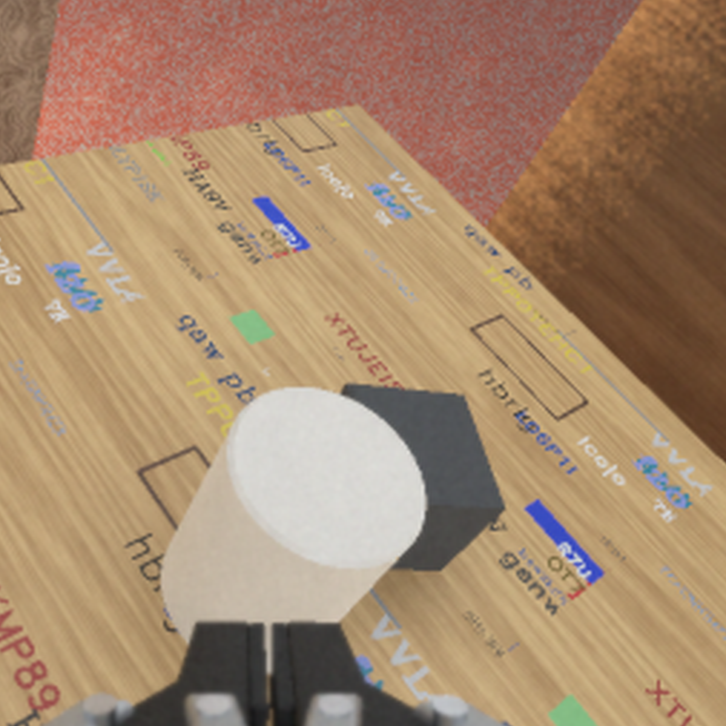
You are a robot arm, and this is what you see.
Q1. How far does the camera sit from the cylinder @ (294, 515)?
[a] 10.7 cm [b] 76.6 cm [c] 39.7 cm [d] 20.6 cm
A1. d

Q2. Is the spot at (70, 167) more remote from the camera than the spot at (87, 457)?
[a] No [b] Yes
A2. b

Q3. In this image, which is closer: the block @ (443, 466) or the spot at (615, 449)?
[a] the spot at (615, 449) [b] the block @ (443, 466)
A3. b

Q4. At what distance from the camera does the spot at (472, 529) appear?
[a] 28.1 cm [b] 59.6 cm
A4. a

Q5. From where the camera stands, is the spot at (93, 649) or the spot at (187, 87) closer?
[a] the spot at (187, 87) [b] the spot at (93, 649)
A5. b

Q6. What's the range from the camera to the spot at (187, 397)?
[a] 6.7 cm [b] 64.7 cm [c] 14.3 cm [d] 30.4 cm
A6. d

